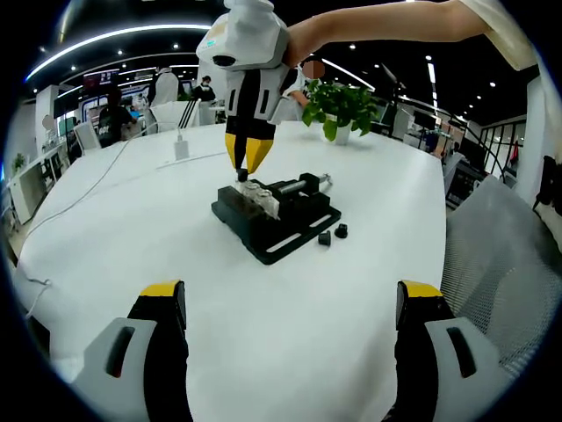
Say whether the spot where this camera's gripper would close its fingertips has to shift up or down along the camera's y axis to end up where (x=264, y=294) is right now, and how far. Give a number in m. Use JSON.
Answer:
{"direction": "down", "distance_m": 0.025}

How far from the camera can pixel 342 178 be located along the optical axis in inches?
16.75

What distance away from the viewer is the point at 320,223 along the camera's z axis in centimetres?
25.2

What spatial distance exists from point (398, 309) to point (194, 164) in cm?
46.7

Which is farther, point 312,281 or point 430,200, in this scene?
point 430,200

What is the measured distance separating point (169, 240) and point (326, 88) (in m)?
0.78

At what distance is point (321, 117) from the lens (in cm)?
71.2

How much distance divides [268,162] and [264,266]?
32.7 cm

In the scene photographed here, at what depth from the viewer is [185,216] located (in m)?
0.23

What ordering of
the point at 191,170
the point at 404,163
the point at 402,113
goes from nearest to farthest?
1. the point at 191,170
2. the point at 404,163
3. the point at 402,113

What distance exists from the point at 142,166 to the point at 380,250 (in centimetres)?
55.9

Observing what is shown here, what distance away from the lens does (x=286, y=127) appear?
108.3 cm

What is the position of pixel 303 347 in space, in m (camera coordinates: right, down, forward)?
(0.012, 0.112, 0.113)

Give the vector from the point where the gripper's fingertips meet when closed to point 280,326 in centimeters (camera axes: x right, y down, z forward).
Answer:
(-1.0, 4.2, 1.3)

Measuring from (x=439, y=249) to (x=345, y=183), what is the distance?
9.65 inches

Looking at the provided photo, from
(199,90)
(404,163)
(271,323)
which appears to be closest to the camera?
(271,323)

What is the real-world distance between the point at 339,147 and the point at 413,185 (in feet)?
1.18

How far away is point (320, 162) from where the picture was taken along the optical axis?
51.4 centimetres

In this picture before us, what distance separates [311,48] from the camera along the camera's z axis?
15.2 cm

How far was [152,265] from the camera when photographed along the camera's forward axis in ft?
0.51

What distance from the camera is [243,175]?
222 mm

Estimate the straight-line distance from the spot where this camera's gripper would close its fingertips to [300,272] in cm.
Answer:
6.8

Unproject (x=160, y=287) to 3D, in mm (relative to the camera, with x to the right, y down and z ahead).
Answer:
(-71, 46, 77)

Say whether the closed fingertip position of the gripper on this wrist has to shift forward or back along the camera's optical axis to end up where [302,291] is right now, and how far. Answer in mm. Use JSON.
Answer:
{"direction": "forward", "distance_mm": 46}

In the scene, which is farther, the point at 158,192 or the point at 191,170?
the point at 191,170

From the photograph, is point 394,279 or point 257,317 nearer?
point 257,317

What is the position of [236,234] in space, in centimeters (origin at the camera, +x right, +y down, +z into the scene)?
(-6.1, 3.6, 21.3)
